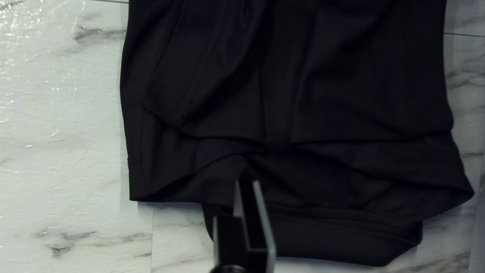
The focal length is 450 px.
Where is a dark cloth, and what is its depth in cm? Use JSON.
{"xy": [284, 90], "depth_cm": 37.4}
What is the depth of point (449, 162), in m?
0.384
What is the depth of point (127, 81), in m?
0.357
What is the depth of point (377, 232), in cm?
38.2
